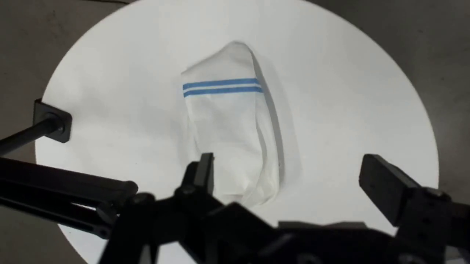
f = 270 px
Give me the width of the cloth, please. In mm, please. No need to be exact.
176
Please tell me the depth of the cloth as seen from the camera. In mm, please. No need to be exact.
495
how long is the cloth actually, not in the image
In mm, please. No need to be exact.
310
